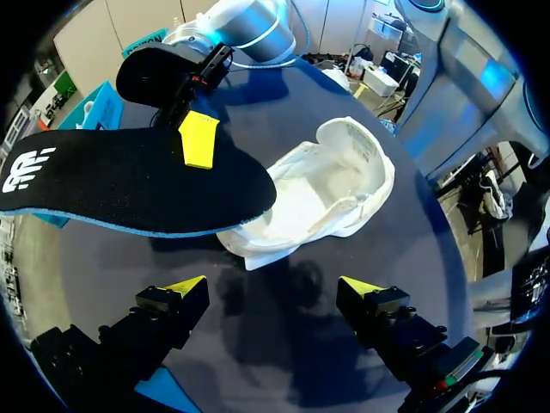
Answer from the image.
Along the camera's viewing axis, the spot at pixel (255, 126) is 13 inches out.
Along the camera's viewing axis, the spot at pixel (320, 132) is 6 inches out.
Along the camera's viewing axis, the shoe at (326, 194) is 10 inches out.
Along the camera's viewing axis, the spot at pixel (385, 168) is 5 inches out.
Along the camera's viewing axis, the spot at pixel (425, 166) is 21 inches out.
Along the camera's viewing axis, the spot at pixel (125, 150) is 3 inches out.
